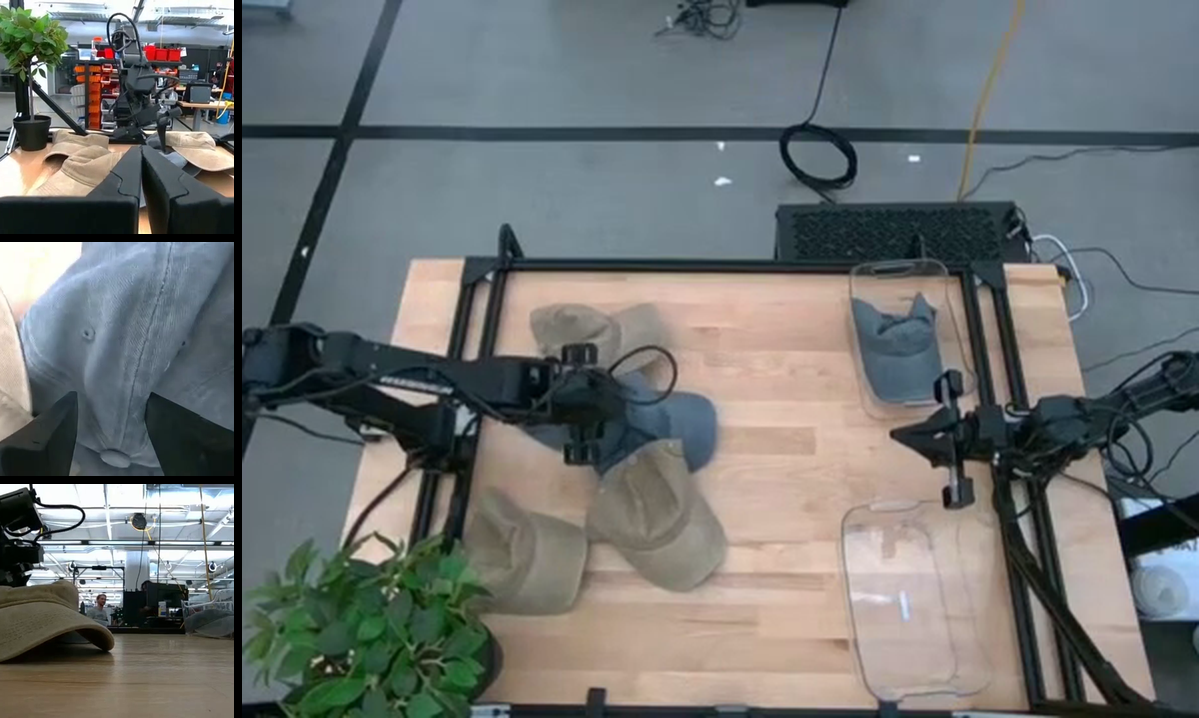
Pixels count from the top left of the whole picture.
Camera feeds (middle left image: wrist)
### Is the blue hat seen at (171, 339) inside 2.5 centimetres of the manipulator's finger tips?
no

